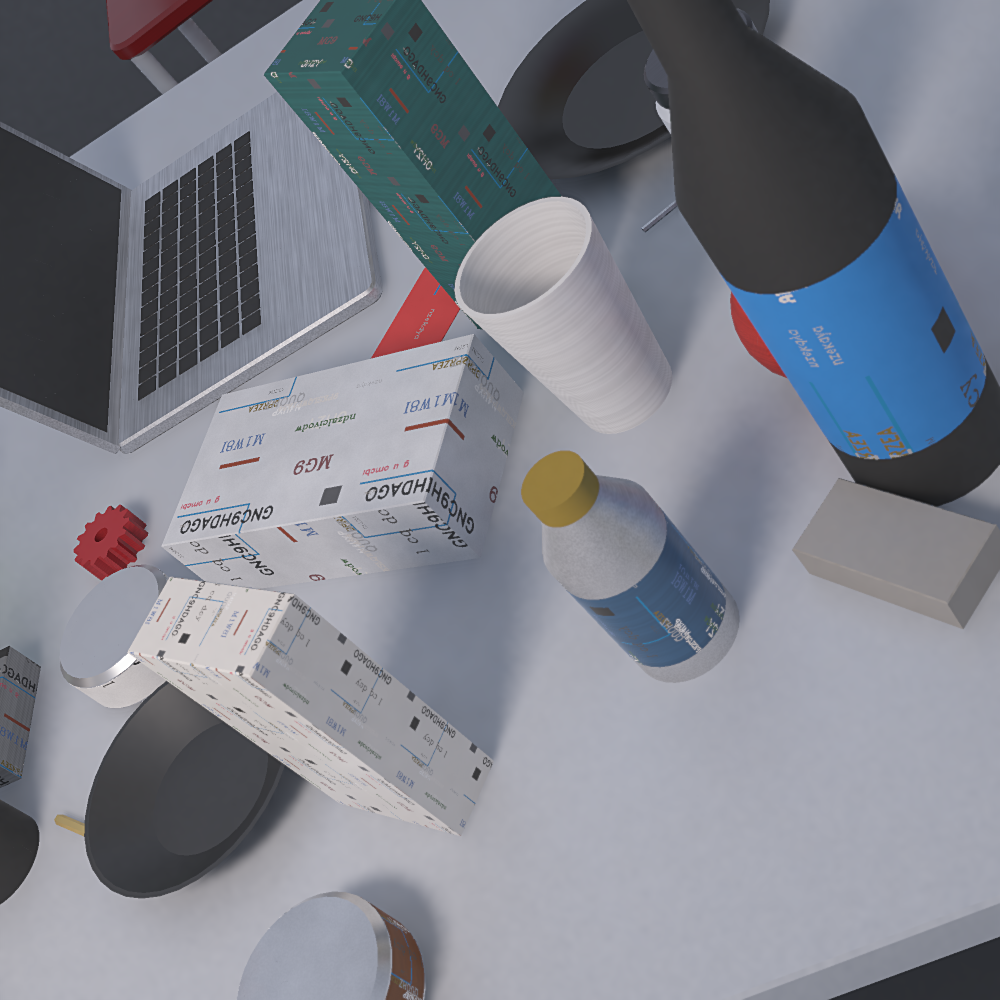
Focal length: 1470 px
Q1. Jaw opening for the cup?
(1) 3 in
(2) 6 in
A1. 1

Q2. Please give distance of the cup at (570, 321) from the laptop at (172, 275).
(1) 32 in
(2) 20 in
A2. 2

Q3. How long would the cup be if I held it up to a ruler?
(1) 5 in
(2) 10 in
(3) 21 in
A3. 1

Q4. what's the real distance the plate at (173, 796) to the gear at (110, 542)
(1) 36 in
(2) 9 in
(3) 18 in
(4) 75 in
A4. 2

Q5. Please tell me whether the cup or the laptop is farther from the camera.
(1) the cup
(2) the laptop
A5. 2

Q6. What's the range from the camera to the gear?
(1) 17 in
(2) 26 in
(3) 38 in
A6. 3

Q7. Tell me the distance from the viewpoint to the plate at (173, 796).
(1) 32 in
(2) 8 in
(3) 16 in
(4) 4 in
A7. 1

